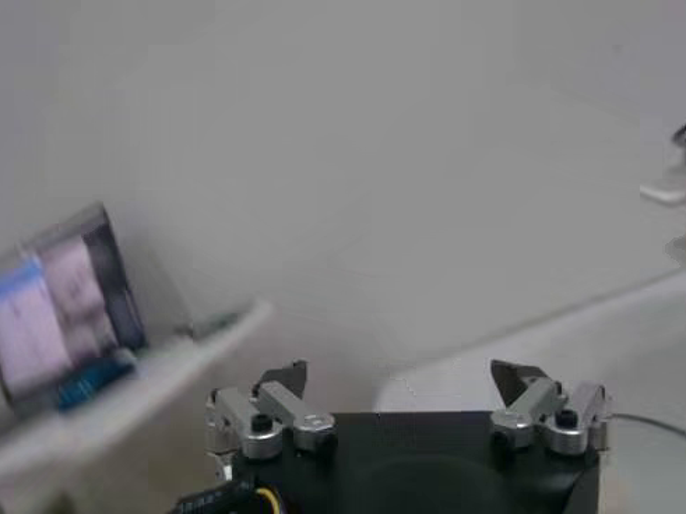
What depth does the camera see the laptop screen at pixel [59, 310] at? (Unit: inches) The laptop screen at pixel [59, 310] sits about 34 inches away.
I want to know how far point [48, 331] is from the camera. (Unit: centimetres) It's 86 centimetres away.
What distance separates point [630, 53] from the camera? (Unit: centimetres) 58 centimetres from the camera.
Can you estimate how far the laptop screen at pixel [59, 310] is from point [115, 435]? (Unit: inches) Looks like 22 inches.
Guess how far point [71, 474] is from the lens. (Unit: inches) It's roughly 39 inches from the lens.
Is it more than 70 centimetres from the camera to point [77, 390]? no
